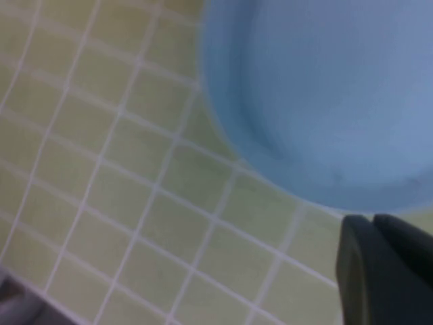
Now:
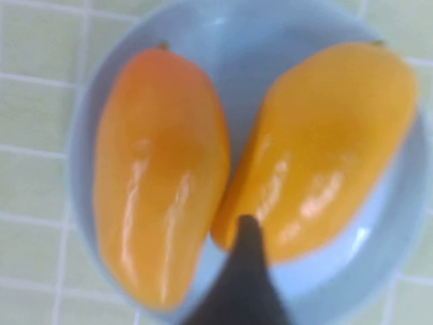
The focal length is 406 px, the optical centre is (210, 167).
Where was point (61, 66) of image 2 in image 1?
out of view
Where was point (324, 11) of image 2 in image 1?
out of view
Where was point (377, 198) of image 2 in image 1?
out of view
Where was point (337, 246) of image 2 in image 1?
out of view
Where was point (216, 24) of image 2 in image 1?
out of view
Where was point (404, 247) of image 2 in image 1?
out of view
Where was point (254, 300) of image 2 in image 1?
on the gripper
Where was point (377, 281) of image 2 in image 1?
out of view
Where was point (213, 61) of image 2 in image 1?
out of view
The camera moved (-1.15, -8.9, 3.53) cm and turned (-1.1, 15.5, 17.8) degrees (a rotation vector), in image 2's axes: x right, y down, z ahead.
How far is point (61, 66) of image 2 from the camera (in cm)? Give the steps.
In image 1: out of view, so can't triangulate
Depth by eye ~ 21.8 cm
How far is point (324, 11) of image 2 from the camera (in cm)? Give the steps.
In image 1: out of view, so can't triangulate
Depth by eye ~ 21.8 cm
